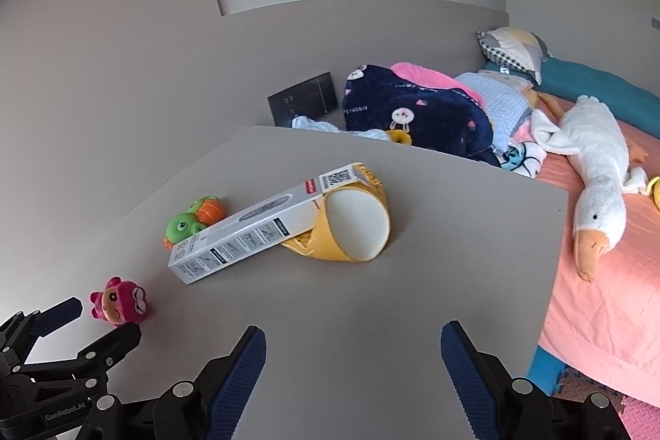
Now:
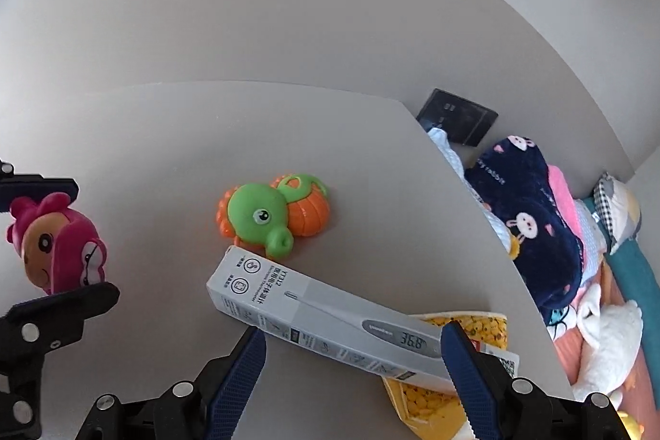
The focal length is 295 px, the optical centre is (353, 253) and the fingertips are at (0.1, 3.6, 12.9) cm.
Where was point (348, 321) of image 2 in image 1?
[232, 224]
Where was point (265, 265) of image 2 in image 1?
[189, 239]
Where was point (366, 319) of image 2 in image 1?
[240, 216]
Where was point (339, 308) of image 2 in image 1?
[226, 223]
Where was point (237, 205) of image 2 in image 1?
[169, 230]
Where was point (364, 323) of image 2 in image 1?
[240, 219]
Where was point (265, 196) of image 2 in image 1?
[180, 217]
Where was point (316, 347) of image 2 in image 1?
[231, 253]
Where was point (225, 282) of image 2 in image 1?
[175, 258]
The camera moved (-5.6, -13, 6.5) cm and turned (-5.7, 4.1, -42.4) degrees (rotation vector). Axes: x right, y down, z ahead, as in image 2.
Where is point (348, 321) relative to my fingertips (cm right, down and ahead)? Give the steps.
Same point in image 1: (232, 224)
Lens distortion: small
Without the rotation = (232, 224) rotated by (5.7, -4.1, 42.4) degrees = (270, 109)
Parallax in y = 109 - 321 = -212 px
Pixels from centre = 109 - 253 = -144 px
Depth = (focal length × move down - pixels from centre × move ahead) / parallax = (295 × (-13) - (-144) × 6.5) / (-212) = (-3835 - (-936)) / (-212) = -2899 / (-212) = 13.7 cm
Right of the camera = (x - centre x) × depth / focal length = (348 - 353) × 13.7 / 295 = -0.2 cm
Down from the camera = (y - centre y) × depth / focal length = (321 - 253) × 13.7 / 295 = 3.2 cm
From the fingertips = (right, down, depth) - fingertips = (-0.2, 3.2, 13.7) - (0.1, 3.6, 12.9) = (-0.3, -0.4, 0.8) cm
Would closing now pinch that exact spot? maybe
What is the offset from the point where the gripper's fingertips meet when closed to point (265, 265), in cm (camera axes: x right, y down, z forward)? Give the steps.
Same point in image 1: (189, 239)
Lens distortion: too large to triangulate
Estimated depth ≈ 13.6 cm
Right of the camera ≈ -4.2 cm
Down from the camera ≈ 0.6 cm
From the fingertips = (right, down, depth) - fingertips = (-4.2, 0.6, 13.6) - (0.1, 3.6, 12.9) = (-4.3, -3.0, 0.7) cm
Would closing now pinch that exact spot? no
